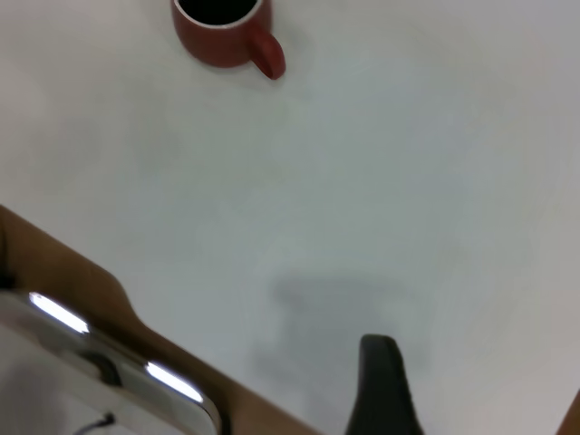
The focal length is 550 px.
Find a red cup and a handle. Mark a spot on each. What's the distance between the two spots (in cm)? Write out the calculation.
Red cup: at (224, 43), depth ≈ 49.4 cm
Handle: at (266, 53), depth ≈ 49.8 cm
Offset in the image plane ≈ 3.9 cm
Depth offset = 49.8 - 49.4 = 0.4 cm
Straight-line distance = sqrt(offset in the image plane^2 + depth offset^2) = sqrt(3.9^2 + 0.4^2) = 3.9 cm
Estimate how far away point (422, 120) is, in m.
0.56
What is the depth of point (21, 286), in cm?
53.2
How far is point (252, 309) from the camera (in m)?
0.54
